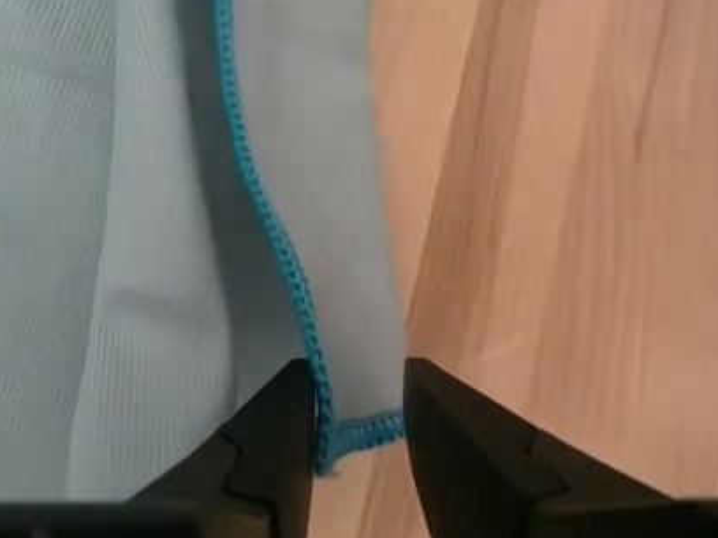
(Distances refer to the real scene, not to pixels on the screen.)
measured distance the spot at pixel column 683, row 88 to the spot at pixel column 192, row 234: 17.8 cm
depth to the spot at pixel column 203, row 27: 12.6 cm
the spot at pixel column 393, row 452 distance from lens: 15.4 cm
far object the spot at pixel column 192, row 234 vs the spot at pixel column 500, row 493: the spot at pixel column 192, row 234
distant one of the spot at pixel column 683, row 88, the spot at pixel column 85, row 459: the spot at pixel column 683, row 88
the spot at pixel column 433, row 433 distance from lens: 8.8 cm
